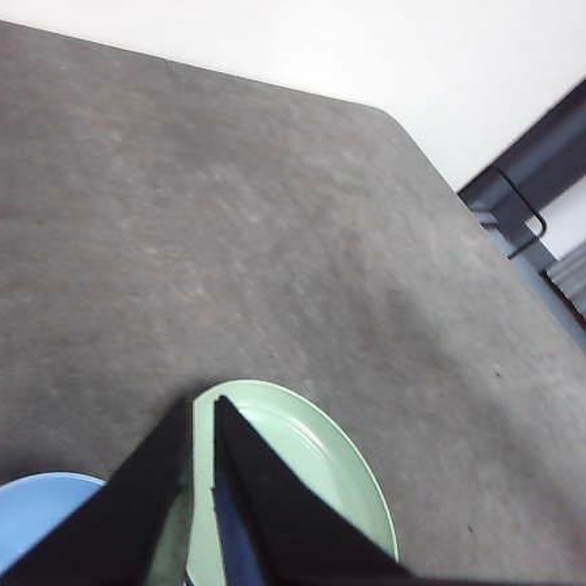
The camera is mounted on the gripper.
Q: If the blue bowl located at [19, 513] were slid sideways to the nearer side edge of the photo, which edge would it reach, left or right?
A: left
Q: To push the blue bowl located at [19, 513] aside, should the gripper travel along the right or left part of the frame?
A: left
